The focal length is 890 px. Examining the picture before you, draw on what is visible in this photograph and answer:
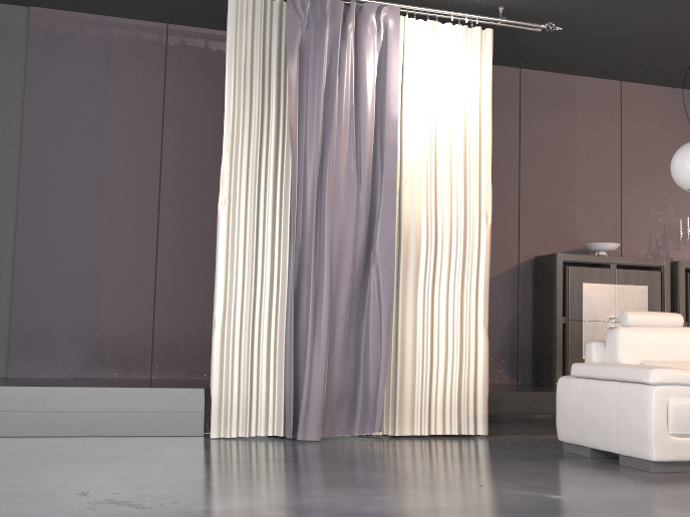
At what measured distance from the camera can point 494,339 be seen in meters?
7.38

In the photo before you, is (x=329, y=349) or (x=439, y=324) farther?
(x=439, y=324)

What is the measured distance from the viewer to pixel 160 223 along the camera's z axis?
6.64 meters

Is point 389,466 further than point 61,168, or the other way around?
point 61,168

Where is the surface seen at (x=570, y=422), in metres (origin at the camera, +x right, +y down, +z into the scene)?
(1.32, 0.96, 5.22)

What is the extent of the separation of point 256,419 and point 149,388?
2.27 ft

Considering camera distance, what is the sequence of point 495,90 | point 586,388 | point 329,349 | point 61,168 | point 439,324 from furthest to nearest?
1. point 495,90
2. point 61,168
3. point 439,324
4. point 329,349
5. point 586,388

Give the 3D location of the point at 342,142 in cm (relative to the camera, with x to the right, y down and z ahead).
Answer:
(-2, -75, 571)

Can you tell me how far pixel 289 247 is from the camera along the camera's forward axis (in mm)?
5699

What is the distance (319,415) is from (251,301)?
2.73ft

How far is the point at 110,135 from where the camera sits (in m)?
6.58

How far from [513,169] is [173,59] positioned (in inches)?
116

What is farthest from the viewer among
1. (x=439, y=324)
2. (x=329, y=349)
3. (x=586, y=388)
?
(x=439, y=324)

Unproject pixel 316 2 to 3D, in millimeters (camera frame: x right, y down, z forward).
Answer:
(-185, -1657, 5743)

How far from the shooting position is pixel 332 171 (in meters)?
5.67

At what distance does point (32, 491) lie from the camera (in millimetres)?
3498

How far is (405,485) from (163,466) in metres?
1.19

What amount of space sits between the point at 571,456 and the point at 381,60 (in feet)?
9.14

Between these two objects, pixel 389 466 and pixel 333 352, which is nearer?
pixel 389 466

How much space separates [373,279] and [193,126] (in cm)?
203

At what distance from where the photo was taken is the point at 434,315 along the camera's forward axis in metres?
6.00

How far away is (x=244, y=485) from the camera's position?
379cm

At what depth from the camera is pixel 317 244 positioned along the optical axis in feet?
18.5
